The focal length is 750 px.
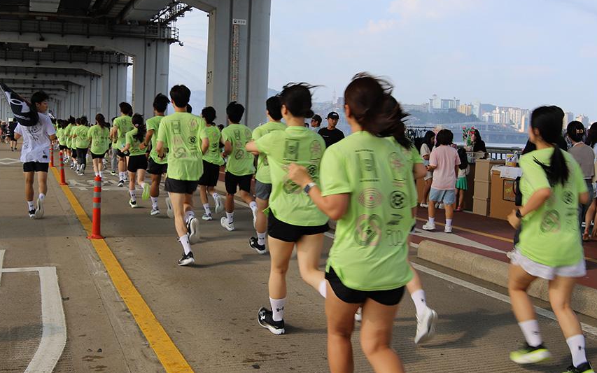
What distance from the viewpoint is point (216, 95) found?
34.1 m

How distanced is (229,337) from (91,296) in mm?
1837

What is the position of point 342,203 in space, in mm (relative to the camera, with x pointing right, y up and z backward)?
(213, -85, -3685)

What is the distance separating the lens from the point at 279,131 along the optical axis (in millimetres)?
6213

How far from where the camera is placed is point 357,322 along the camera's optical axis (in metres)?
6.52

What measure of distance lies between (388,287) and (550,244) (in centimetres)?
197

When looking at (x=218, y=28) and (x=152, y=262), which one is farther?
(x=218, y=28)

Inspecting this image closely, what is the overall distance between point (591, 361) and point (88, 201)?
11.6 m

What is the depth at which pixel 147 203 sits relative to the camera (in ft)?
51.0

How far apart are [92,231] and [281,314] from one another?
17.3 ft

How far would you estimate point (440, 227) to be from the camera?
1395 cm

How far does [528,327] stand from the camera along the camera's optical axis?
5.55 metres

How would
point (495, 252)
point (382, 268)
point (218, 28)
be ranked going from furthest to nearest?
point (218, 28) > point (495, 252) > point (382, 268)

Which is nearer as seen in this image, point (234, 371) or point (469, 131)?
point (234, 371)

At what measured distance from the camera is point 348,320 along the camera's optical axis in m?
3.93

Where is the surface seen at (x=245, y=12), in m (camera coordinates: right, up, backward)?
(-2.41, 7.85, -34.15)

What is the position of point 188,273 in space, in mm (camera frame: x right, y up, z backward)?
(-1221, -972, -8308)

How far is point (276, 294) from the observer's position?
5.94 metres

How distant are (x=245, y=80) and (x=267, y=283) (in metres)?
27.1

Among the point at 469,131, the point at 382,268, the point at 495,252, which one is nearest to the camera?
the point at 382,268

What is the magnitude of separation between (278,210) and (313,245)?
38 cm

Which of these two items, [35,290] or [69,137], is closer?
[35,290]

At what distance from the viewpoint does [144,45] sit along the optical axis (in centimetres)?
5122
